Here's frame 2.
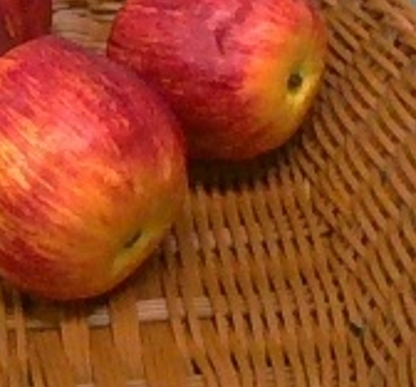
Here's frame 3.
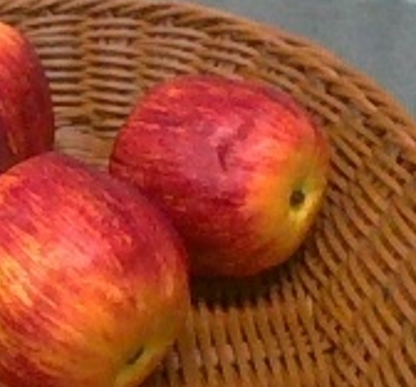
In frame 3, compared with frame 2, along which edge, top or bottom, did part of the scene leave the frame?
bottom
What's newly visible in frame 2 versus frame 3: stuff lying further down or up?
down
